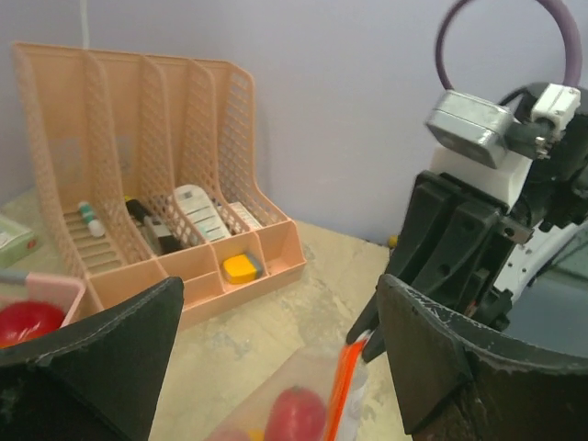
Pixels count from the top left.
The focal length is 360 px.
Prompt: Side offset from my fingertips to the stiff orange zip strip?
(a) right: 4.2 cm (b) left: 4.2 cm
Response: a

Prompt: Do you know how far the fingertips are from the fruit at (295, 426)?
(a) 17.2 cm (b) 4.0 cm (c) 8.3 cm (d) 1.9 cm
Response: a

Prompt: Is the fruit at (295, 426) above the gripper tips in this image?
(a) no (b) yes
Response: a

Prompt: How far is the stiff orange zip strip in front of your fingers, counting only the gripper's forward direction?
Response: 1.3 cm

